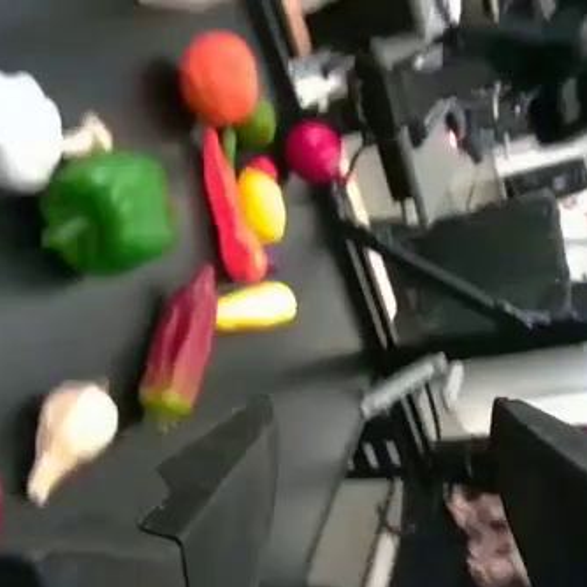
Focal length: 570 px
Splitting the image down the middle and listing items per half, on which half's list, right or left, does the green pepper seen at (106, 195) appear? left
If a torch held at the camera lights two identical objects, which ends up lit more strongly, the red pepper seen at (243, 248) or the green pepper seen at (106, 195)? the green pepper
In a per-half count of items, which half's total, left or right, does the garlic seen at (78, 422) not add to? right
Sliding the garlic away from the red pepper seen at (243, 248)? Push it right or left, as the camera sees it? left
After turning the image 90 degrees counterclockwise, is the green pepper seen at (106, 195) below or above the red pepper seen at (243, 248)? below
